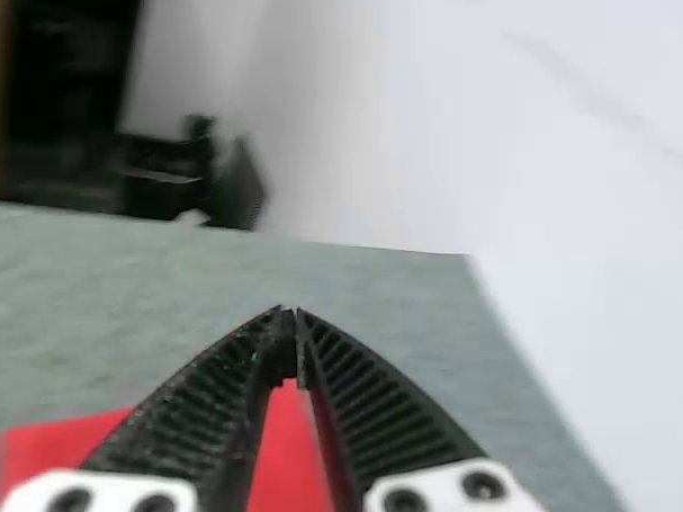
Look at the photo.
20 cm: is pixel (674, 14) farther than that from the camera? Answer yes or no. yes
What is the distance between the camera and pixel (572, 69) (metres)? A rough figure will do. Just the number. 0.47
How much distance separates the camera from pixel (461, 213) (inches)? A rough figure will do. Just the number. 23
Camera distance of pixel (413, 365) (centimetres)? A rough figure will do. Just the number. 45
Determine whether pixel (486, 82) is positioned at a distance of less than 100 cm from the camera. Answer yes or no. yes
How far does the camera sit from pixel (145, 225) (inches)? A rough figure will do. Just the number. 18
